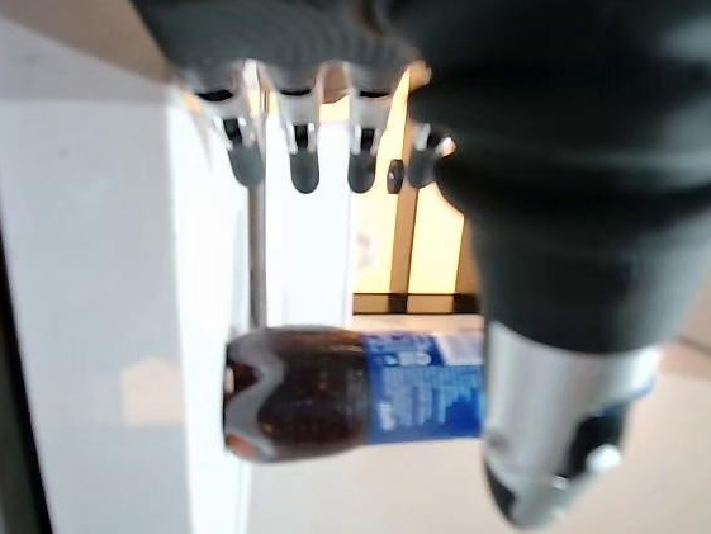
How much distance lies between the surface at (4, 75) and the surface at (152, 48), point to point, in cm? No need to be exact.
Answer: Approximately 3 centimeters.
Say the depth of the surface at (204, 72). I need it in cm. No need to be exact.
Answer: 9 centimeters from the camera.
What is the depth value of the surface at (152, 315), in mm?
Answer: I'd estimate 99 millimeters.
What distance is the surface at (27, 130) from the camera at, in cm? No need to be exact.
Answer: That's 8 centimeters.
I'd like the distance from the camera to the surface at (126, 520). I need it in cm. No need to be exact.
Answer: Depth: 11 centimeters.
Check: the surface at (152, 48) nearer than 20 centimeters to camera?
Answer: Yes
